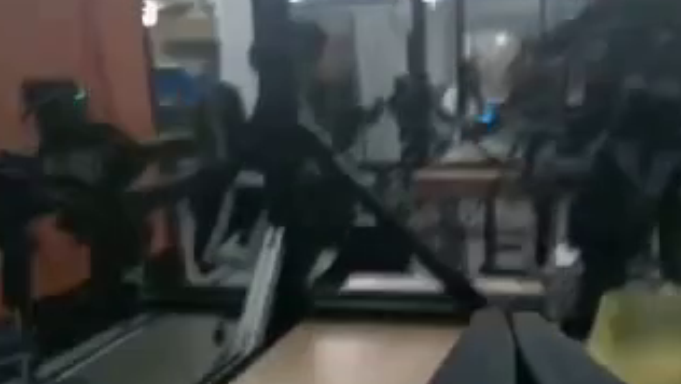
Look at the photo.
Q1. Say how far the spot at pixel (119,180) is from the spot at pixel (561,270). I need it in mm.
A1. 524

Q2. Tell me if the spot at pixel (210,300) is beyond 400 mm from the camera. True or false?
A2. true

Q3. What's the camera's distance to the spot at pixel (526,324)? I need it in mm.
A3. 93

